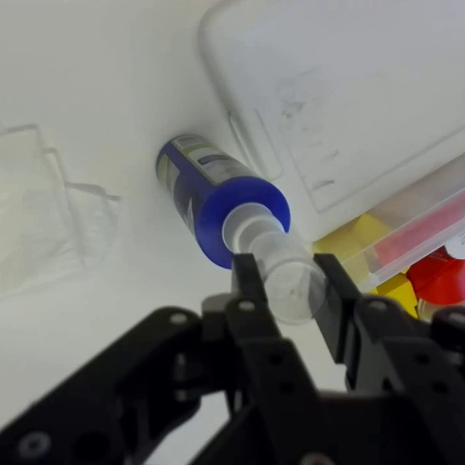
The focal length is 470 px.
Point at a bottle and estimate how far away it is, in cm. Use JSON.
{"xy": [232, 205], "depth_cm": 23.7}
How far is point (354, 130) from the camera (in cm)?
38.7
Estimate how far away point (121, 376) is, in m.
0.098
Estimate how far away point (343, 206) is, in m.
0.407
